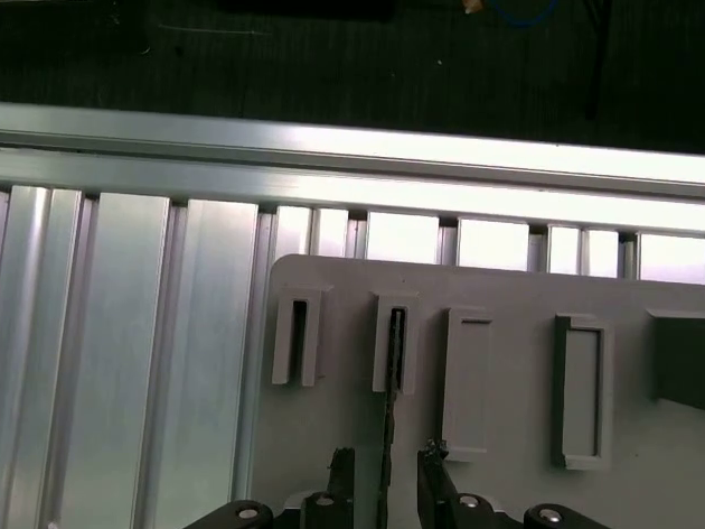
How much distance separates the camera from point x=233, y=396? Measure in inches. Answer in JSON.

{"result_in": 7.3}

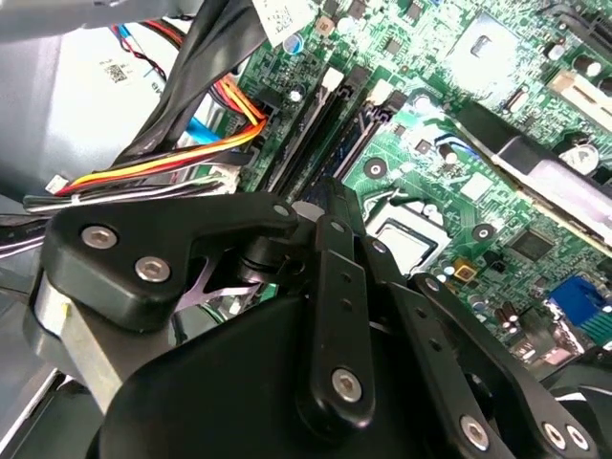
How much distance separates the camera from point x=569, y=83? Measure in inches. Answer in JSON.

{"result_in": 6.2}

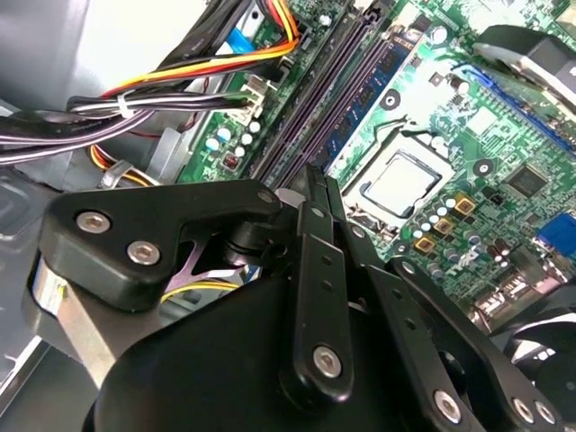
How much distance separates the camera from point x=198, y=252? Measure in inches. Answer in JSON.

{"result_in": 4.1}

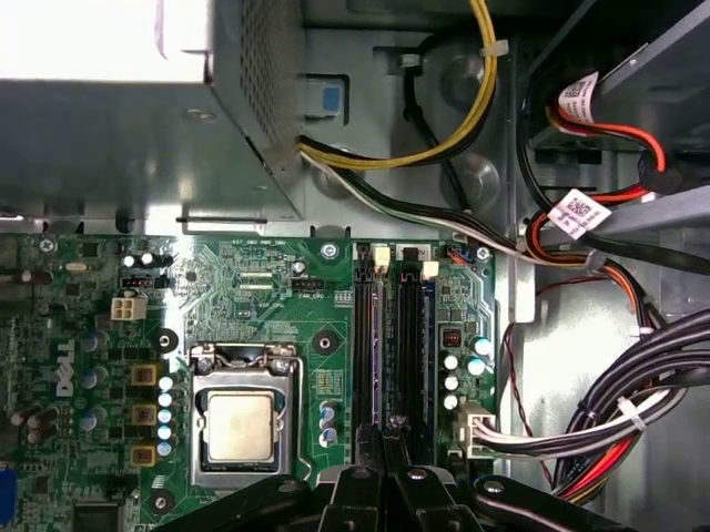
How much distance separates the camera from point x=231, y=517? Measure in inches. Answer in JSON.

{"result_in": 3.3}

